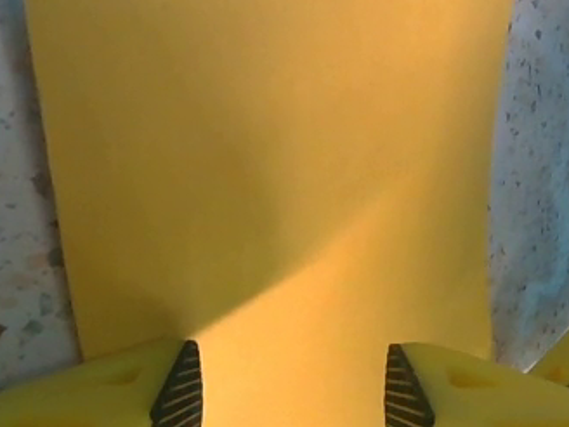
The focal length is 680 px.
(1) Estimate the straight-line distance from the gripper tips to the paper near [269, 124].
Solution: 3.5 cm
